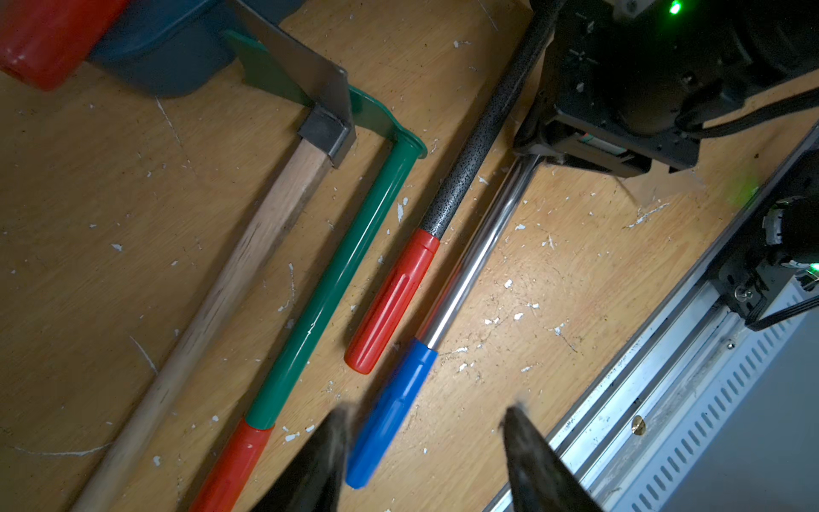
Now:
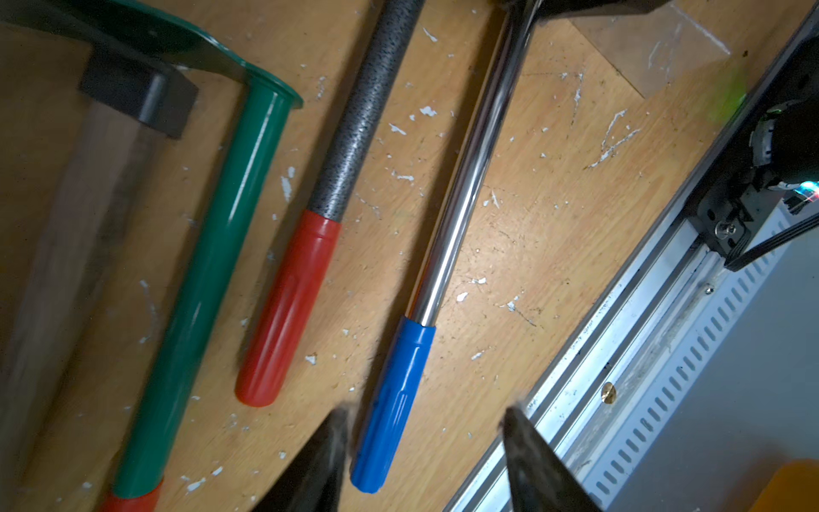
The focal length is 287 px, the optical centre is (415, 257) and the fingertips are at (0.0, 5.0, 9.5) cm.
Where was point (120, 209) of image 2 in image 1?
[298, 210]
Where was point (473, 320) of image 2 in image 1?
[526, 337]
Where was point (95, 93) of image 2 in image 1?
[306, 135]
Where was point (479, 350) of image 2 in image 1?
[528, 364]
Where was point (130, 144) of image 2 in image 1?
[317, 168]
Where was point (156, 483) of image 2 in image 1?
[274, 422]
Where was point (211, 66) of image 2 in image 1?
[370, 124]
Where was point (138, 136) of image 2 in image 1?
[322, 164]
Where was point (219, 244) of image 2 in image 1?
[356, 243]
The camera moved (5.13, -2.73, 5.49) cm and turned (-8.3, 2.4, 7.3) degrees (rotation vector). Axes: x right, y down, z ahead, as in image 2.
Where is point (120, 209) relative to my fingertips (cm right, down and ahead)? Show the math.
Same point in image 1: (298, 210)
Lens distortion: small
Corrected for the turn = (298, 210) rotated by (8.3, -2.4, -7.3) degrees = (272, 182)
Disparity in x = 272 − 120 = 152 px
Pixels from centre = 272 − 415 = -143 px
Depth = (focal length × move right − pixels from centre × move ahead) / disparity = (287 × 5.13 − (-143) × 5.49) / 152 = (1472.31 − (-785.07)) / 152 = 2257.38 / 152 = 14.9 cm
Right of the camera = (x − centre x) × depth / focal length = (120 − 415) × 14.9 / 287 = -15.3 cm
Down from the camera = (y − centre y) × depth / focal length = (209 − 257) × 14.9 / 287 = -2.5 cm
Offset = (right, down, depth) − fingertips = (-15.3, -2.5, 14.9) − (0.0, 5.0, 9.5) = (-15.3, -7.5, 5.4) cm
Between the fingers? no
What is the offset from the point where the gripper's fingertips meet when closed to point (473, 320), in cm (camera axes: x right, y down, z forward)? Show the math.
Same point in image 1: (526, 337)
Lens distortion: small
Corrected for the turn = (526, 337) rotated by (8.3, -2.4, -7.3) degrees = (516, 280)
Disparity in x = 516 − 473 = 43 px
Pixels from centre = 516 − 415 = 101 px
Depth = (focal length × move right − pixels from centre × move ahead) / disparity = (287 × 5.13 − 101 × 5.49) / 43 = (1472.31 − 554.49) / 43 = 917.82 / 43 = 21.3 cm
Right of the camera ≈ 4.3 cm
Down from the camera ≈ 4.3 cm
Offset = (right, down, depth) − fingertips = (4.3, 4.3, 21.3) − (0.0, 5.0, 9.5) = (4.3, -0.7, 11.8) cm
Between the fingers? no
